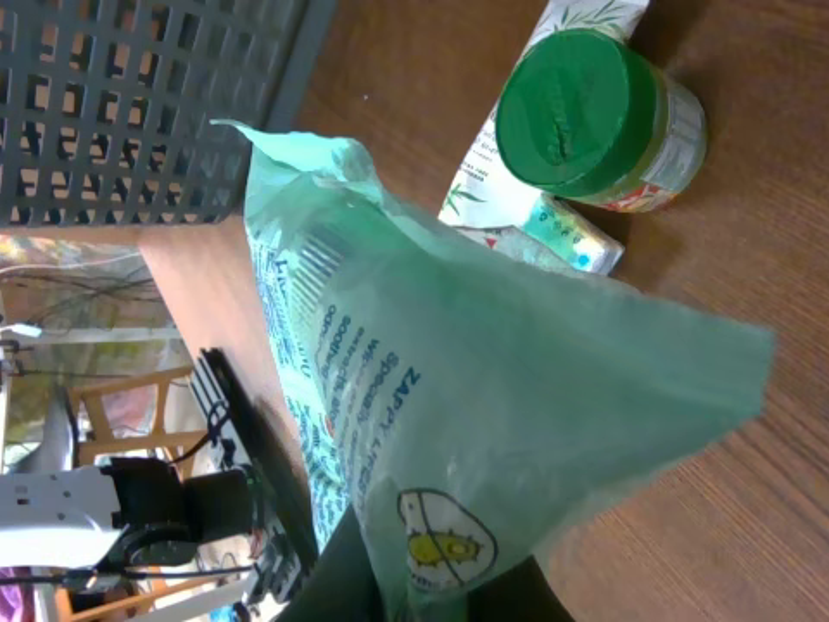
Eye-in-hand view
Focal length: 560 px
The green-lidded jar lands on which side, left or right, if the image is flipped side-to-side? Left.
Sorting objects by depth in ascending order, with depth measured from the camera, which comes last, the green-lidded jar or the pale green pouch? The green-lidded jar.
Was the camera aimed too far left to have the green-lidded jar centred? Yes.
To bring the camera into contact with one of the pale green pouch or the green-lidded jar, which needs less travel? The pale green pouch.
